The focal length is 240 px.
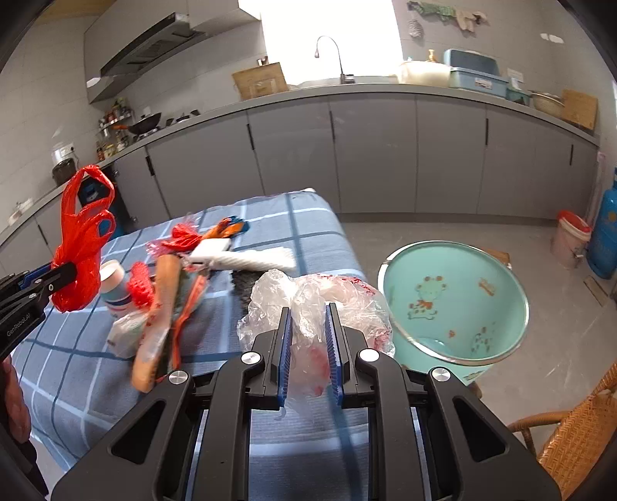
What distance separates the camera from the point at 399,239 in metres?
1.183

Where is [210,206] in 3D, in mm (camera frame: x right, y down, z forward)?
(-623, -307, 1465)

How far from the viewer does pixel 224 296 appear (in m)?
0.311

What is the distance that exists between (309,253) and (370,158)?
94.4 centimetres

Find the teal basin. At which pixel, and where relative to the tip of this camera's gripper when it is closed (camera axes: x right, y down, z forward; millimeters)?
(455, 301), offset (270, 51, 235)

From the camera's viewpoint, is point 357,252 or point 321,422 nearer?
point 321,422

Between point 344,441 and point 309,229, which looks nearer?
point 344,441

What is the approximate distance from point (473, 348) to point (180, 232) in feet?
1.873

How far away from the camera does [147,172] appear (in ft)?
4.496

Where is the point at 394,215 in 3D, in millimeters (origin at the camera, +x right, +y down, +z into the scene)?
(504, -212, 1282)

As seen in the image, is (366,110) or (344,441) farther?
(366,110)

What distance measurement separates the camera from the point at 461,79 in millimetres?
875

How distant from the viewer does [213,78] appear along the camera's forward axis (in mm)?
1399

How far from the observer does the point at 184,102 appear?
5.046 feet

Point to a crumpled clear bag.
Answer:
(309, 305)

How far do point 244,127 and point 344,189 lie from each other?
2.100 feet

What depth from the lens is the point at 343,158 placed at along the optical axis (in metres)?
1.141

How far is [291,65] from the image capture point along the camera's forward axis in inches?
50.90

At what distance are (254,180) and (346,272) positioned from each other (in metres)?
1.138
